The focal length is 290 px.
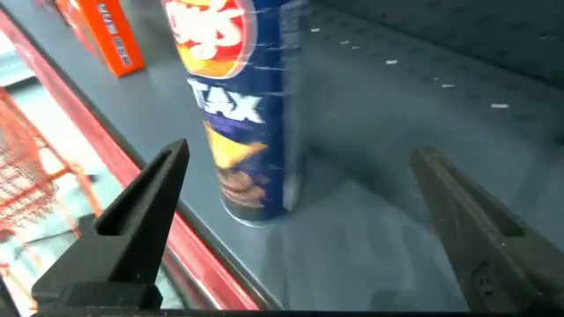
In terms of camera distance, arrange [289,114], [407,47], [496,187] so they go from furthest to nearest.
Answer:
[407,47] → [496,187] → [289,114]

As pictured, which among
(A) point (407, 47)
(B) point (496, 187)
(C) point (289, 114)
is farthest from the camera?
(A) point (407, 47)

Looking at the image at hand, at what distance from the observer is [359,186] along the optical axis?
0.271 meters

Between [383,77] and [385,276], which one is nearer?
[385,276]

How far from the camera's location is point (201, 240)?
0.241 metres

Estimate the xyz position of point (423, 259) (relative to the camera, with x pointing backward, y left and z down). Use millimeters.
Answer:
(-224, -110, 78)

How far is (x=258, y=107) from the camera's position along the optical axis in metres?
0.149

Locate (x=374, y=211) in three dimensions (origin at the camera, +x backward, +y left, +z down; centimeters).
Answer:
(-25.3, -8.1, 4.6)

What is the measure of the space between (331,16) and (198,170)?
268 millimetres

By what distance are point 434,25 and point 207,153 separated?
10.83 inches

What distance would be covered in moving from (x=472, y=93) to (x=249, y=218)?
0.891 feet

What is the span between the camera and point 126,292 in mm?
60

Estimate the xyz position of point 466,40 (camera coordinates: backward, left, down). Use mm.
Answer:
(-290, -187, -121)

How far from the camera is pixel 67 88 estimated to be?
0.371 m

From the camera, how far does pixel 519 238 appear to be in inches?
2.93

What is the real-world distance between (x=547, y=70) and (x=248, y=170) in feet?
0.937

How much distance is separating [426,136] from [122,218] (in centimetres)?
31.1

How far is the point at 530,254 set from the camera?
0.229 feet

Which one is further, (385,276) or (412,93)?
(412,93)

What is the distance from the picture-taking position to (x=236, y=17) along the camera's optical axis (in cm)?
11.4

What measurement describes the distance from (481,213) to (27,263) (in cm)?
146.1

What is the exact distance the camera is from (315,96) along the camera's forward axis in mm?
367

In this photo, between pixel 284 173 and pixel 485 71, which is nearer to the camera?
pixel 284 173
